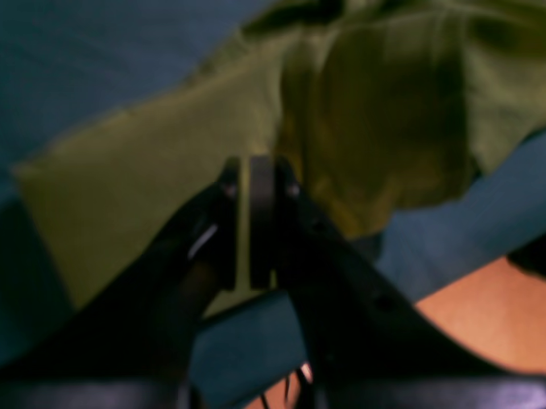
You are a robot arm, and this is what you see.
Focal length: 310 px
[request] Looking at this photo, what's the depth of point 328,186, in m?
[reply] Looks like 0.170 meters.
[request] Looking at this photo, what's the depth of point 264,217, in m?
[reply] Looks like 0.100 meters.
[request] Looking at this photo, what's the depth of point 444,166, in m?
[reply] Looks like 0.181 meters.
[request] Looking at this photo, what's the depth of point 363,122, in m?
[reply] Looks like 0.175 meters.
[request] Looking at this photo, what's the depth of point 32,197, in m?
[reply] Looks like 0.153 meters.
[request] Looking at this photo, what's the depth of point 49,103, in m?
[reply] Looks like 0.169 meters.
